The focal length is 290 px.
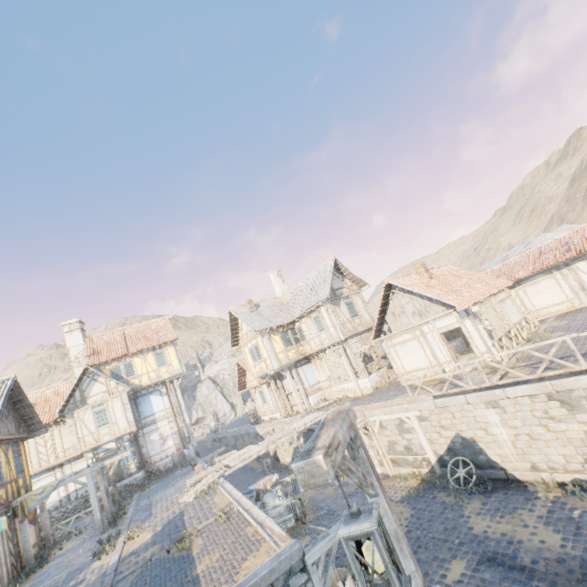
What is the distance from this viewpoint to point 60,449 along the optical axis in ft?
71.6

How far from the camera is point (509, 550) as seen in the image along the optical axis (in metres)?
8.18

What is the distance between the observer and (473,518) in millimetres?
9867

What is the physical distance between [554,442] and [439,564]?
17.8 ft

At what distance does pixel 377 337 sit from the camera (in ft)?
59.9

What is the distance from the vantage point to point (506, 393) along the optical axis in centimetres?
1047

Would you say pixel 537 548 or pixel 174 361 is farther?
pixel 174 361

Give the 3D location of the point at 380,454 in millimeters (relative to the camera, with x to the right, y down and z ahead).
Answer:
(4506, 8368, 15258)

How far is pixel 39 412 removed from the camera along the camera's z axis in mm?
22609

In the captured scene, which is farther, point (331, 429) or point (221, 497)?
point (221, 497)

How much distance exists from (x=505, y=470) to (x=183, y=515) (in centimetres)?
1260

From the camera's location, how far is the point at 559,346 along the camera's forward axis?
41.1 ft

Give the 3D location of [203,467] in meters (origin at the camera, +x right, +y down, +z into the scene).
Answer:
(-5.89, 11.33, 19.14)

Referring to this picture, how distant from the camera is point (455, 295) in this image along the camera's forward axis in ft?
49.3

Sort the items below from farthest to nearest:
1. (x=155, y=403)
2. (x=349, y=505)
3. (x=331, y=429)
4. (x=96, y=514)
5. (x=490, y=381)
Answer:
(x=155, y=403) → (x=96, y=514) → (x=490, y=381) → (x=331, y=429) → (x=349, y=505)

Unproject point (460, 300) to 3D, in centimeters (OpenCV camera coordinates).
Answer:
(823, 34, 1443)

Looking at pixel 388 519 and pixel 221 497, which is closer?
pixel 388 519

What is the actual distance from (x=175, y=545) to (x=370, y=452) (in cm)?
1034

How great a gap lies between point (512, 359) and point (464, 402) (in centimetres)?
391

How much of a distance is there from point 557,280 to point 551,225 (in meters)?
64.5

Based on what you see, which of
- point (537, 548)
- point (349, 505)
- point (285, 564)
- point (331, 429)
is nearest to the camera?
point (349, 505)

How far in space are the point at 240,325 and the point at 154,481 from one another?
13.0 m

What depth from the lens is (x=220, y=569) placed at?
277 inches
